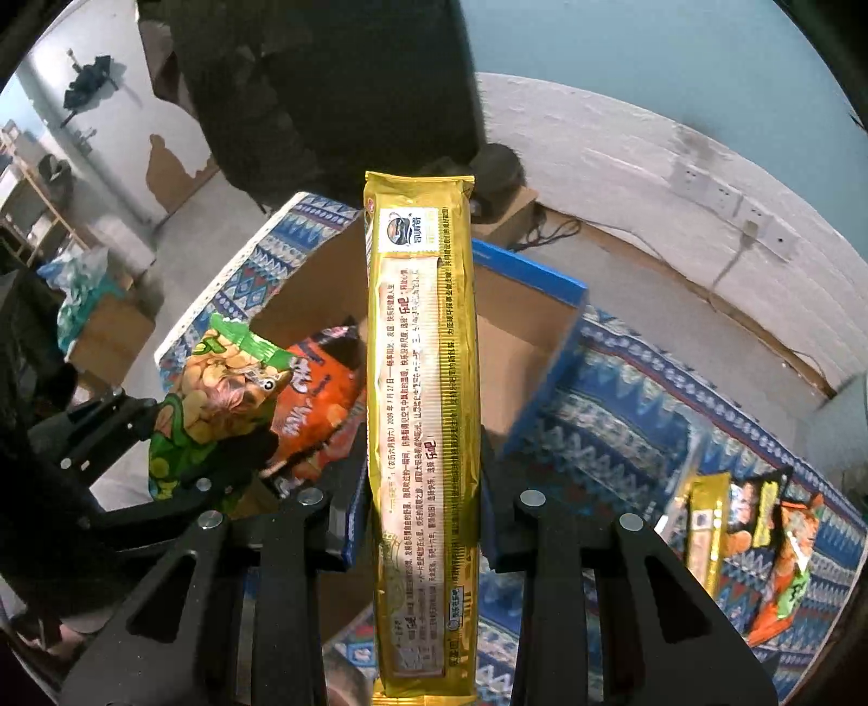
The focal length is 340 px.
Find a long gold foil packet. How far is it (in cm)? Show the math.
Pixel: (423, 364)
Endpoints: (368, 439), (479, 438)
Span in pixels = sqrt((479 - 368)^2 + (439 - 438)^2) = 111 px
Physical span: about 2.9 cm
Depth = focal length * physical span / span in pixels = 340 * 2.9 / 111 = 8.9 cm
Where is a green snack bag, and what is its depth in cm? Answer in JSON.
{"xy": [230, 383], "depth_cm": 12.0}
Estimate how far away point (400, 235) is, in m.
0.096
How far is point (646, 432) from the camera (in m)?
0.242
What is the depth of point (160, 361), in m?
0.429
